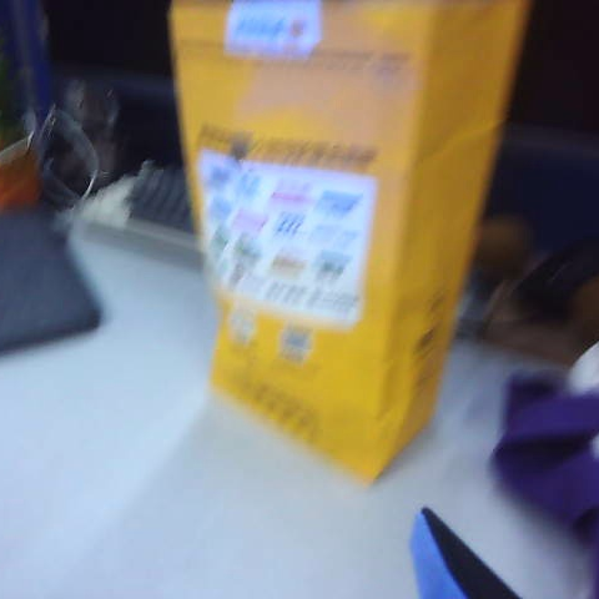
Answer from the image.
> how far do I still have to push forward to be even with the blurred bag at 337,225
About 8.6 inches.
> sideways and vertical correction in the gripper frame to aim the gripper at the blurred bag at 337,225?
Right: 2.0 inches / down: 1.7 inches.
